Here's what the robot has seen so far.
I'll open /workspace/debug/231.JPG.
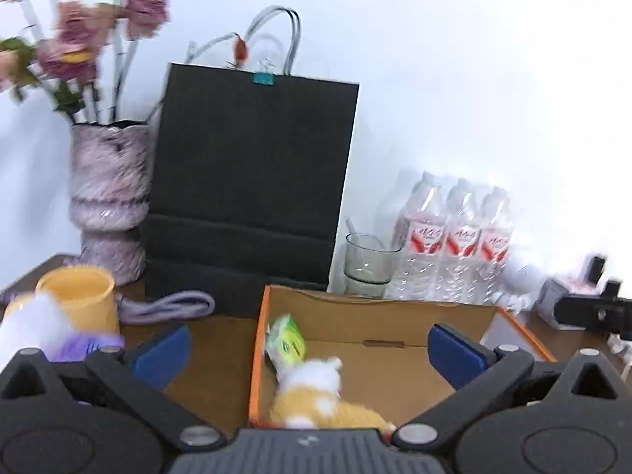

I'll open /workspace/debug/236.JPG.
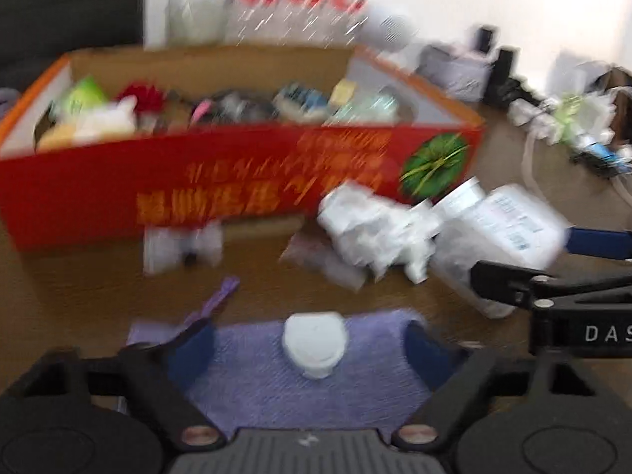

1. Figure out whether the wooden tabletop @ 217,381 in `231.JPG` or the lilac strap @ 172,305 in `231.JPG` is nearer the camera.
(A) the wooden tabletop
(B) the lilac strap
(A) the wooden tabletop
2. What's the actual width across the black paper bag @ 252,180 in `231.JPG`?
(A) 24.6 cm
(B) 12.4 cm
(A) 24.6 cm
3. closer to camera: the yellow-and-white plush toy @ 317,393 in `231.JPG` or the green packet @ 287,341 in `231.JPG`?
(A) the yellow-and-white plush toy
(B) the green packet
(A) the yellow-and-white plush toy
